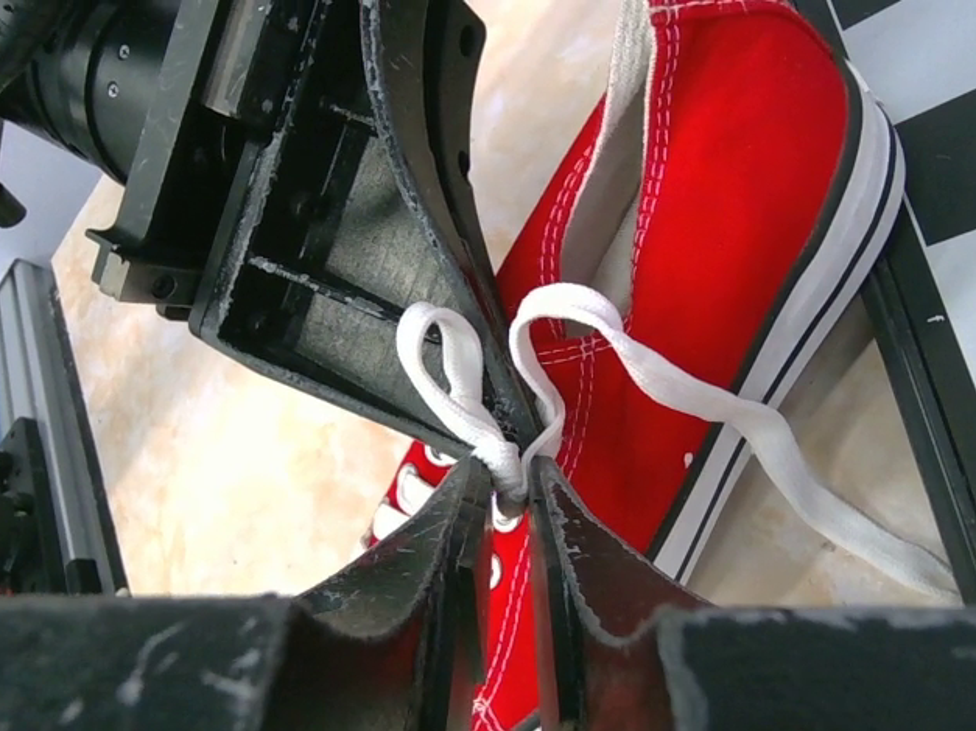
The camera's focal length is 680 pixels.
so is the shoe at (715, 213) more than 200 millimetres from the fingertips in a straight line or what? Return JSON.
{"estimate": false}

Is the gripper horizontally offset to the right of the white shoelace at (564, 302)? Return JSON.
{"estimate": false}

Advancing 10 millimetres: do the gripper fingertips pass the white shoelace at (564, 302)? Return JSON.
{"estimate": false}

